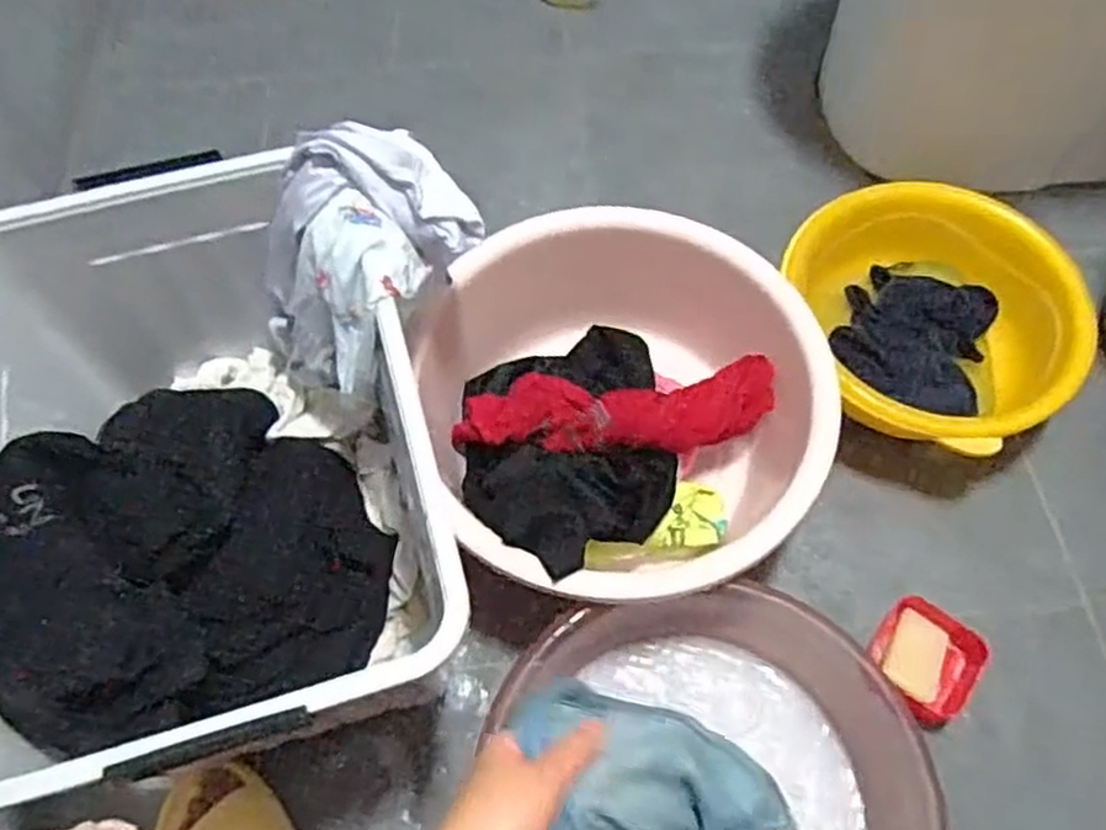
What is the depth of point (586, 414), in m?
0.79
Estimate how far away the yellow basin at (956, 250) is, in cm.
90.5
